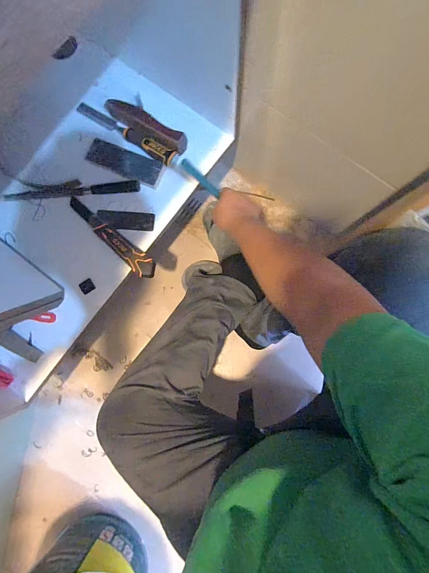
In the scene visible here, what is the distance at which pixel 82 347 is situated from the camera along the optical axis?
30.21 inches

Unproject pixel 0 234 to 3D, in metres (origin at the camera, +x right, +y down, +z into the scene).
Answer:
(-0.491, -0.120, 0.628)

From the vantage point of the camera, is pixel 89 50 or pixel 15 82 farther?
pixel 89 50

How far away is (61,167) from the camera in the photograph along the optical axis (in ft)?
2.164

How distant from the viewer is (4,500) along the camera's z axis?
31.88 inches

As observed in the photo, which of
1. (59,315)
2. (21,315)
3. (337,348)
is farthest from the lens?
(59,315)

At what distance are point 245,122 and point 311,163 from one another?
0.624 feet

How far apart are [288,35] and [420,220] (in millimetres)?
318

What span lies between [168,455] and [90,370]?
1.287 ft

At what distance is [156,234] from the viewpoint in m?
0.634

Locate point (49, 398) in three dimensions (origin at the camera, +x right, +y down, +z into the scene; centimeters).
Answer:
(-46.3, 31.3, 76.6)

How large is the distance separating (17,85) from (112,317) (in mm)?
594

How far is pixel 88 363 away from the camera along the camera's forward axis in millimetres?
765

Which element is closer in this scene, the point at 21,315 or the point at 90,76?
the point at 21,315

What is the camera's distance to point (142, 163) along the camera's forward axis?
0.623 m

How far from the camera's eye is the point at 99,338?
775 millimetres

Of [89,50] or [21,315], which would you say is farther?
[89,50]

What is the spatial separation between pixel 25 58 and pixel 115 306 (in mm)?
614

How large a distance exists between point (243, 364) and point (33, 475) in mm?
655

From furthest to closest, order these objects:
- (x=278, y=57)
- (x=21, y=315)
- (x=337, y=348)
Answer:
1. (x=21, y=315)
2. (x=278, y=57)
3. (x=337, y=348)

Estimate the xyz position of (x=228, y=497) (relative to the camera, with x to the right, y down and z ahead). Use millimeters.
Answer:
(14, 220, 285)

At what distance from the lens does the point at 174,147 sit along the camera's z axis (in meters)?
0.610

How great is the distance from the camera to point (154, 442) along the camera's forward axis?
0.489 meters
